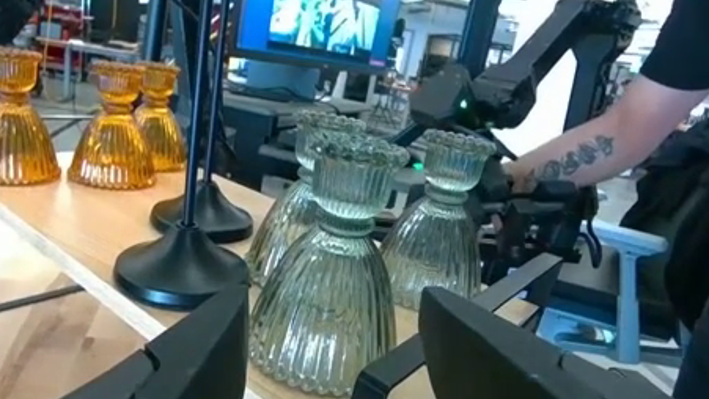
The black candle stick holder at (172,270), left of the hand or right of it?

Left.

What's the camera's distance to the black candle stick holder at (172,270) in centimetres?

Approximately 28.4 centimetres.

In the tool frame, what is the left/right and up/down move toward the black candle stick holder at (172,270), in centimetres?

Left 7.7 centimetres, then down 6.9 centimetres.

